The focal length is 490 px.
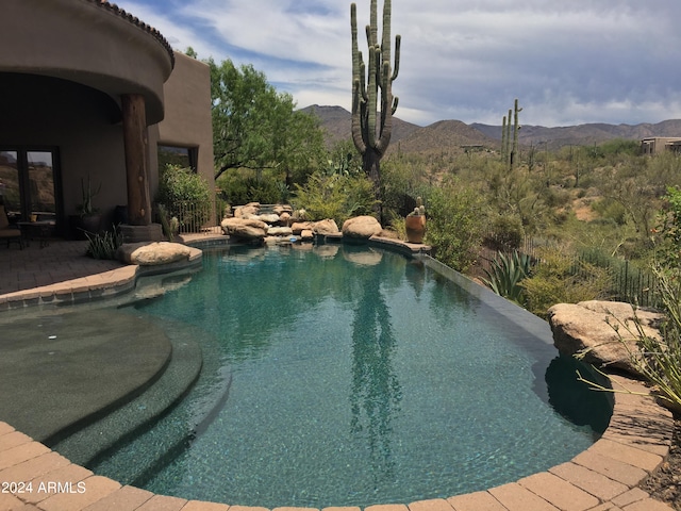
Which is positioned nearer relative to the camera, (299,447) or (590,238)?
(299,447)

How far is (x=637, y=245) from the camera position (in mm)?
13508

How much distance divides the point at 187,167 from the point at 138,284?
7615mm

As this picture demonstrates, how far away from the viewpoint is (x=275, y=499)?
3.28 m

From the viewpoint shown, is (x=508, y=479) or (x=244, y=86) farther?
(x=244, y=86)

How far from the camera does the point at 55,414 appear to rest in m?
3.91

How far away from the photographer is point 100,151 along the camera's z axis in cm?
1330

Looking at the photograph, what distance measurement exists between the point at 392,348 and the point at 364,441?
7.49 ft

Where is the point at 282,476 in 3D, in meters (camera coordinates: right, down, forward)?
(-0.42, 1.58, 3.54)

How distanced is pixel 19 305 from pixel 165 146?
9.52 meters

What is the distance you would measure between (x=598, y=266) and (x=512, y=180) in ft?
43.3

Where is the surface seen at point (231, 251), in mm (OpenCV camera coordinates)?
(-3098, -106, 14031)

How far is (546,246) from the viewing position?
10805 mm

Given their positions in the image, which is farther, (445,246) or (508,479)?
(445,246)

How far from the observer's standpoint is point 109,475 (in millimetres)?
3482

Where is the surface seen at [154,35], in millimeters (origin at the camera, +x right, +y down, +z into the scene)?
(-3683, -4358, 9797)

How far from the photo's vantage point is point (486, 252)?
12969 mm

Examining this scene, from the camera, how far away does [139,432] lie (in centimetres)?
403

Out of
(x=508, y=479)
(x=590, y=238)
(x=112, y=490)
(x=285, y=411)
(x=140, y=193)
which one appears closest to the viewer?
(x=112, y=490)

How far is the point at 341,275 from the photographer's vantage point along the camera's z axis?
11023 mm

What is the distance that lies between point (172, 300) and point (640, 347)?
6.92 metres

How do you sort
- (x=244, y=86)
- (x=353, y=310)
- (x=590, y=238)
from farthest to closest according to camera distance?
(x=244, y=86)
(x=590, y=238)
(x=353, y=310)

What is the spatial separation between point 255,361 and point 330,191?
13.1 m
